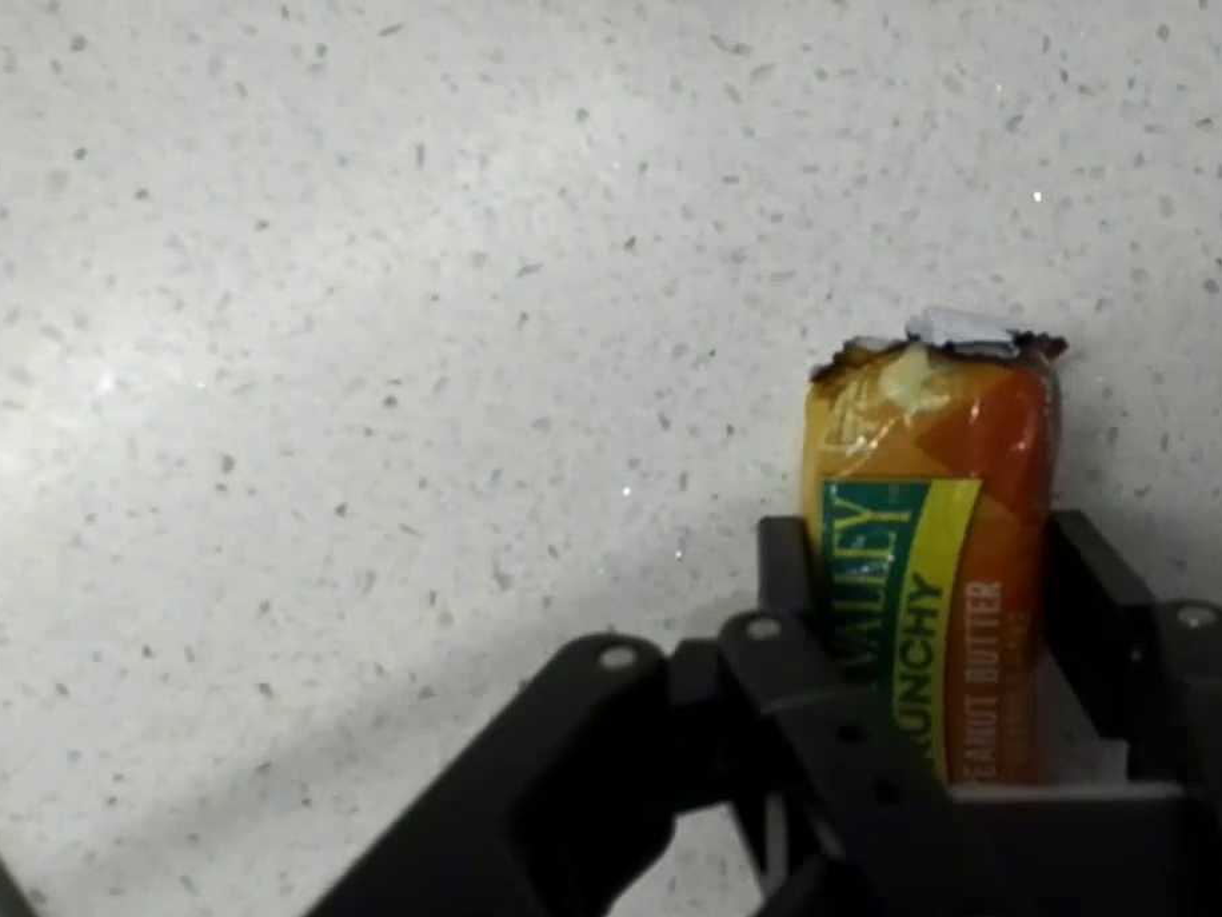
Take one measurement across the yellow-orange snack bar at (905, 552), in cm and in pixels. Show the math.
Actual size ≈ 3.7 cm
Endpoints: (810, 546), (1043, 561)
Size in the image = √((1043 - 810)² + (561 - 546)²) = 233 px
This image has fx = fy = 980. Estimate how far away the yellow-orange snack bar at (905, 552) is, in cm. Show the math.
Distance from the camera = focal length × actual size / size in the image = 980 × 3.7 / 233 = 15.6 cm
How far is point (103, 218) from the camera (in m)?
0.172
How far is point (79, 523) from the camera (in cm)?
17.7
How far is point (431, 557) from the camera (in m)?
0.179
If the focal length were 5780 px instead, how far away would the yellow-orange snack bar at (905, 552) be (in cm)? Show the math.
Distance from the camera = focal length × actual size / size in the image = 5780 × 3.7 / 233 = 91.8 cm
